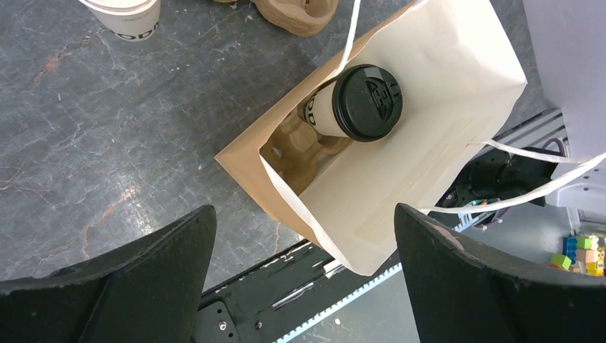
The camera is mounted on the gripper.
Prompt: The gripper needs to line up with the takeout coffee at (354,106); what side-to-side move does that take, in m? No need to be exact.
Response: right 0.06 m

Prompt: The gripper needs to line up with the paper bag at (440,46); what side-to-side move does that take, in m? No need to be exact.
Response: right 0.13 m

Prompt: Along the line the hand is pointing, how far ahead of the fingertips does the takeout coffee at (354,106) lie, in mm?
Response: around 195 mm

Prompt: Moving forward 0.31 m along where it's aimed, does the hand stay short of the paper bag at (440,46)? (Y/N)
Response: N

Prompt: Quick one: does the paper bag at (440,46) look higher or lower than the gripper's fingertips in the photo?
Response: higher

